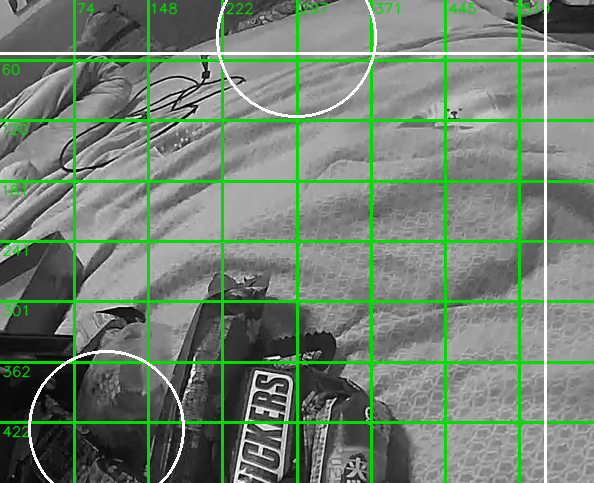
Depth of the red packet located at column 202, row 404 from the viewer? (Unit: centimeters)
14.4
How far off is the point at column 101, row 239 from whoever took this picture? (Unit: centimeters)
34.2
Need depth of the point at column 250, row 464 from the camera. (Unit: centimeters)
12.7
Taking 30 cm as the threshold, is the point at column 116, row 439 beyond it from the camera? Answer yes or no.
no
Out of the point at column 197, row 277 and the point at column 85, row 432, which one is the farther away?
point at column 197, row 277
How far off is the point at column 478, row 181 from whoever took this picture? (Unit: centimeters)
19.5
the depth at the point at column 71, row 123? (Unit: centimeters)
84.9
